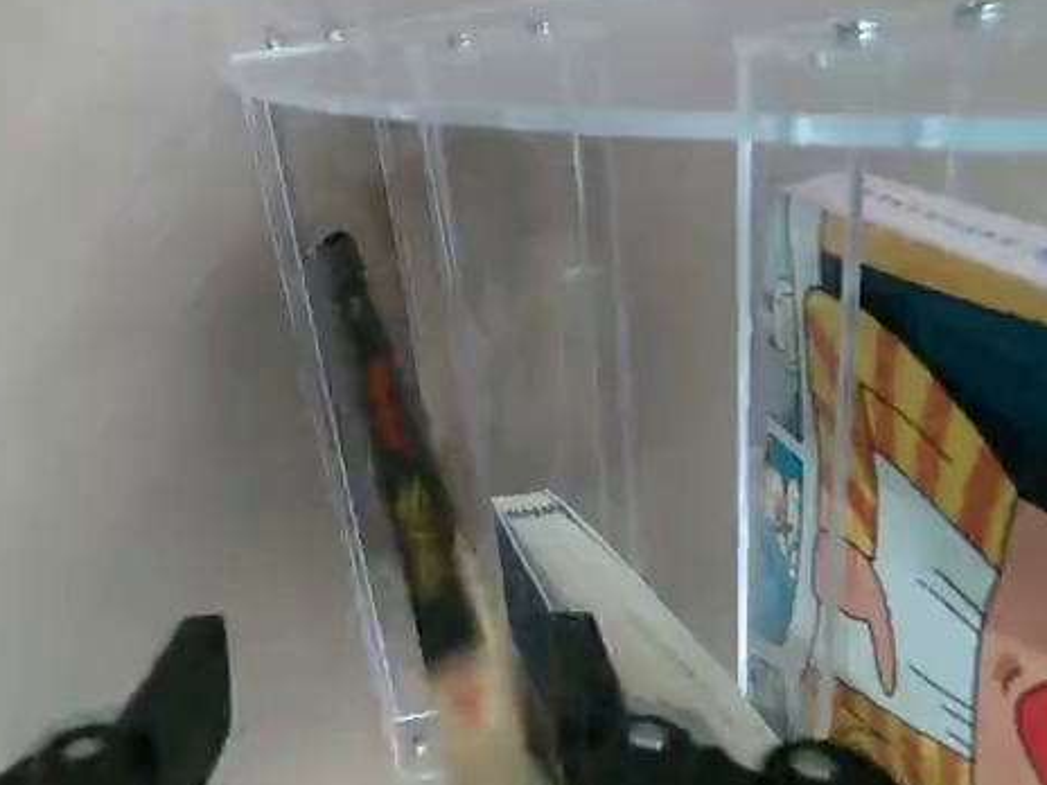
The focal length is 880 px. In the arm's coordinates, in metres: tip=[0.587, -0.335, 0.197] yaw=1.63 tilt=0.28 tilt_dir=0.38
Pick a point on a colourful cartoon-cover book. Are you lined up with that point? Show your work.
Colourful cartoon-cover book: pixel (993, 641)
Going straight down, the gripper lands at: (376, 301)
Offset right in the image ≈ 0.086 m
Offset up in the image ≈ 0.020 m, after correcting for the viewing angle (in raw pixels, the point is below the landing spot)
Image right, in the arm's axes = (cos(yaw), sin(yaw)) = (cos(1.63), sin(1.63)) = (-0.059, 0.998)
Image up, in the arm's axes = (-sin(yaw), cos(yaw)) = (-0.998, -0.059)
Move = offset right × image right + offset up × image up = 0.086 × (-0.059, 0.998) + 0.020 × (-0.998, -0.059) = (-0.025, 0.085) m
Target = tip + move = (0.587, -0.335) + (-0.025, 0.085) = (0.562, -0.250) m
Distance to move = √((-0.025)² + 0.085²) = 0.089 m
Lined up (within 0.02 m)? 0.089 ≥ 0.02, so no
